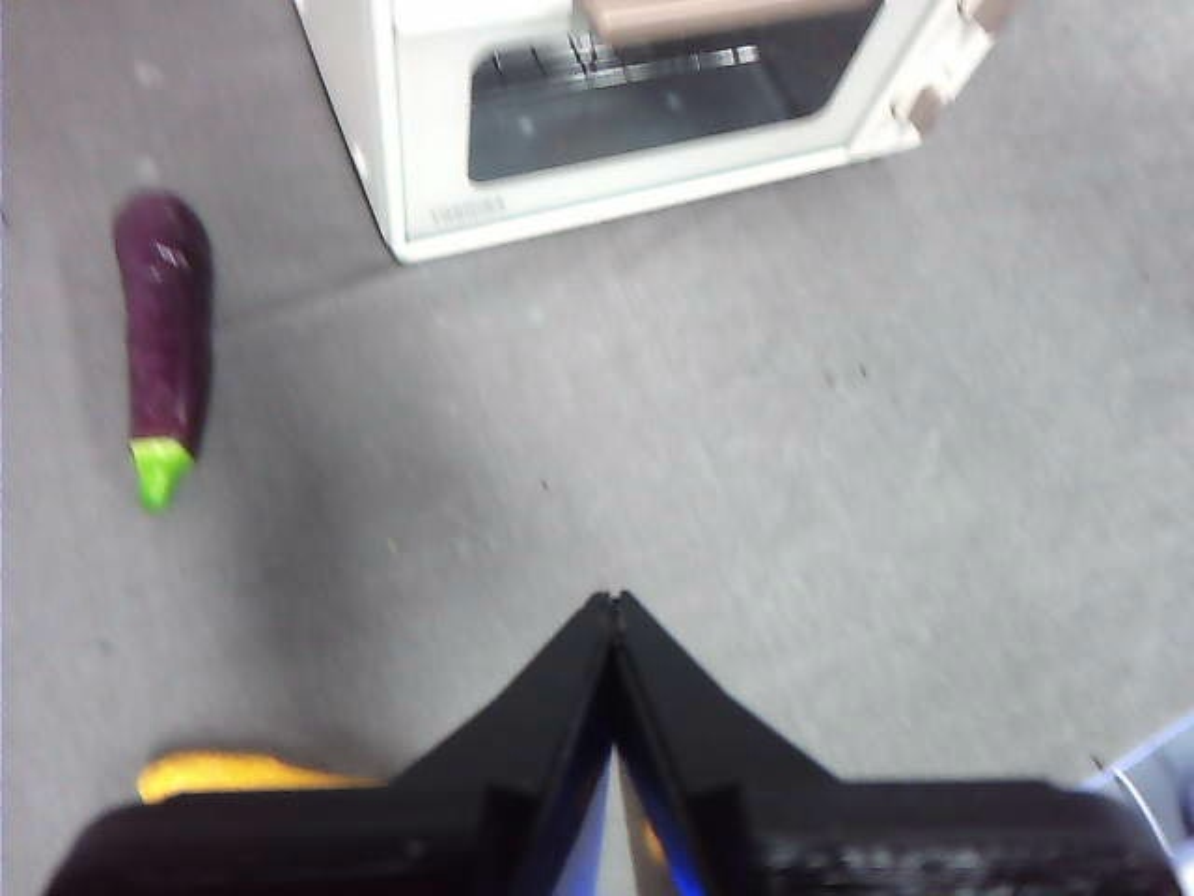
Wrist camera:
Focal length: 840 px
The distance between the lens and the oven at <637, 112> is 474mm.
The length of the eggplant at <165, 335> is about 160mm.
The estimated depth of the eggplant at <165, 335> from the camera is 426mm.
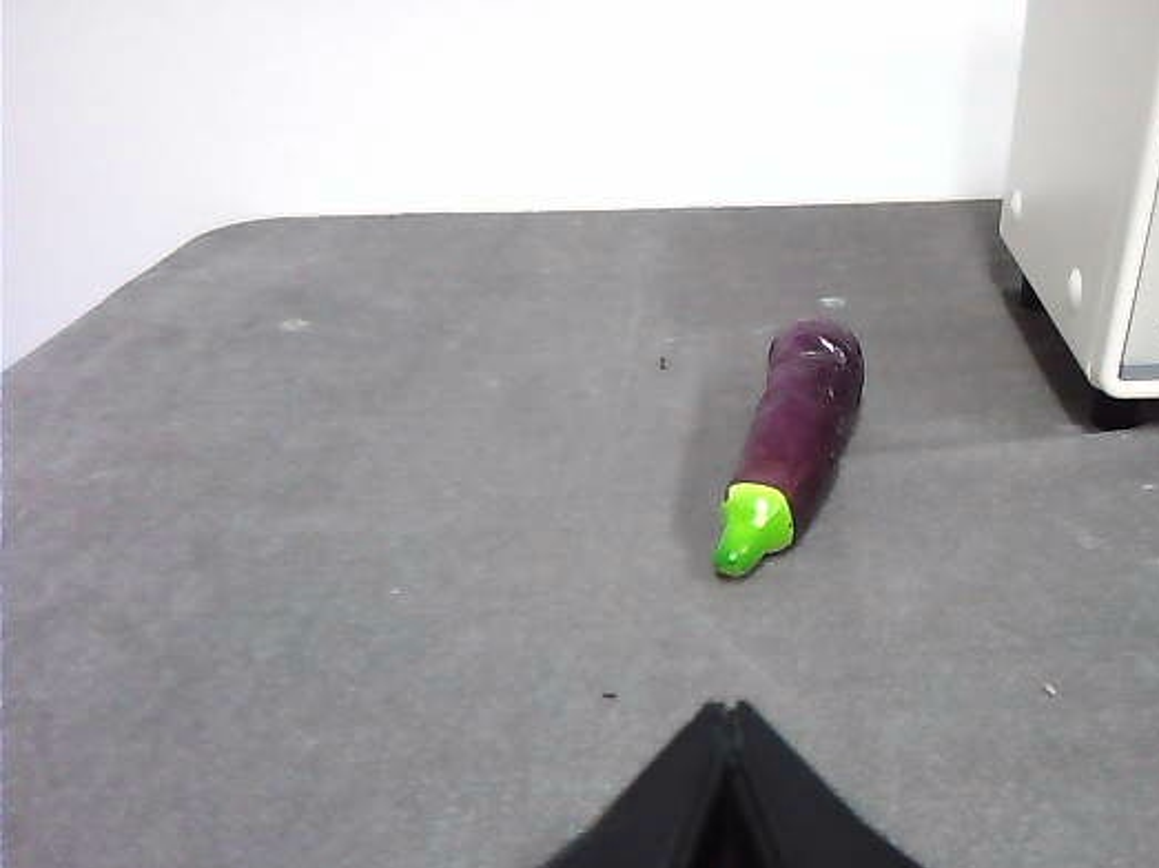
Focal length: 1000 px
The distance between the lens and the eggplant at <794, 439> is 381mm.
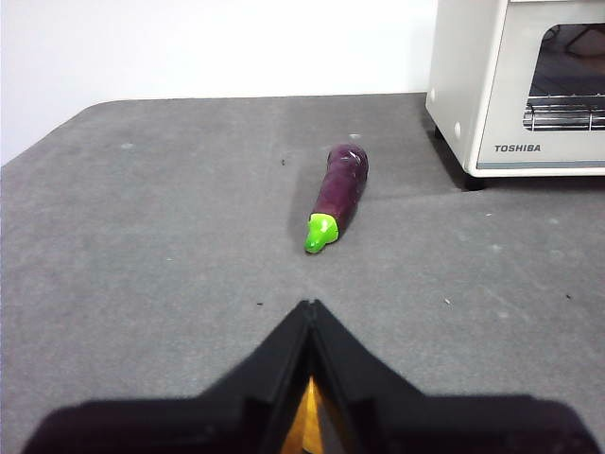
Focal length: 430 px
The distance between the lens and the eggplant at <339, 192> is 387mm.
